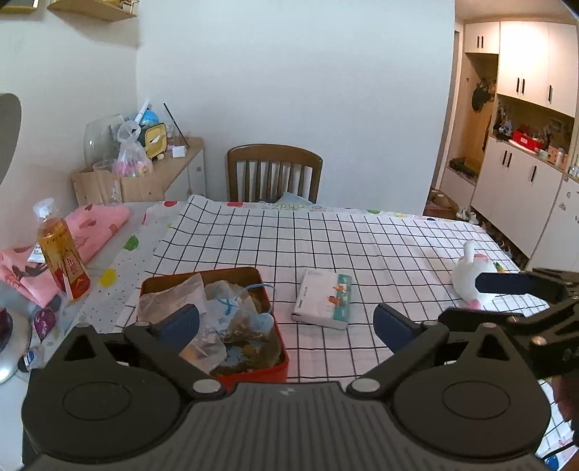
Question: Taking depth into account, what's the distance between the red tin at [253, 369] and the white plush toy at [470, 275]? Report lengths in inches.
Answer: 16

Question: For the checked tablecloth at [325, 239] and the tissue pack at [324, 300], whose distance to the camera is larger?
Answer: checked tablecloth

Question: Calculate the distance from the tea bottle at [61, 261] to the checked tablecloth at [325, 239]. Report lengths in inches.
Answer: 21

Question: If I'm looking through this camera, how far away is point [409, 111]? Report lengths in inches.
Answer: 48

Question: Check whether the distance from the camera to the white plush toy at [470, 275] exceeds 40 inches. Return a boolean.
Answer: False

